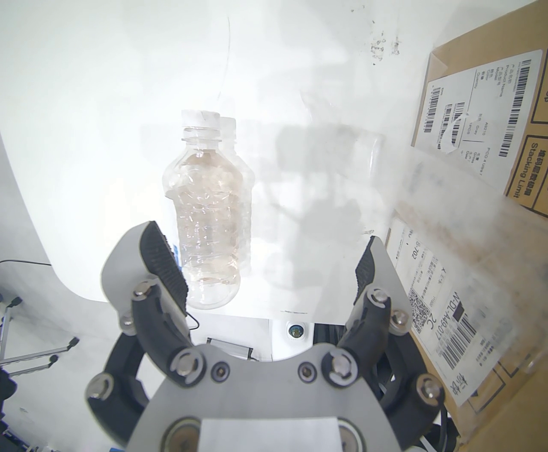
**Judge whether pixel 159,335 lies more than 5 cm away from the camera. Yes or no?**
Yes.

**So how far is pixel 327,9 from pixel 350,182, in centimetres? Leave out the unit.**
14.3

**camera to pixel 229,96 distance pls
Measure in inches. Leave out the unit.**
7.1

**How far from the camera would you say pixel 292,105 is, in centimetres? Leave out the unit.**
17.9

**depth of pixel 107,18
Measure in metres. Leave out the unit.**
0.156

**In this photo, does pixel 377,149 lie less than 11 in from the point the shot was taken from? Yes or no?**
Yes.

